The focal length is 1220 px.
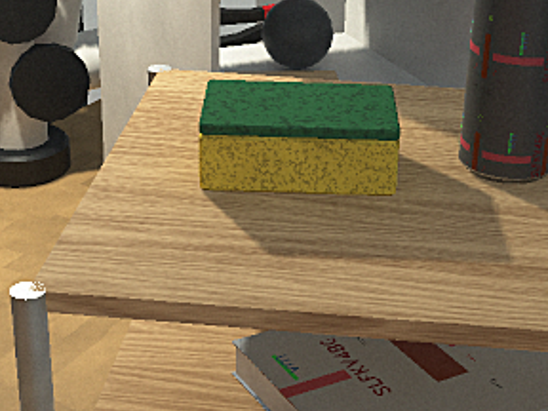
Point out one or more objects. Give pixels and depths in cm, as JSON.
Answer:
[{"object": "book", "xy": [427, 404], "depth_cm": 65.4}, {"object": "sponge", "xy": [299, 137], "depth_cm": 62.3}, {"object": "can", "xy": [520, 46], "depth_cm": 61.6}]

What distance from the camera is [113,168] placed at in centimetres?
66.0

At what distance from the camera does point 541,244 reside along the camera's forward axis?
592mm

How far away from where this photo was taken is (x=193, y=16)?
2.838 feet

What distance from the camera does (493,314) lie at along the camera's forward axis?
0.531m

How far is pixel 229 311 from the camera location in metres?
0.534

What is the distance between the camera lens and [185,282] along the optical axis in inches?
21.69

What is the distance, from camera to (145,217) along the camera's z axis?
0.608m
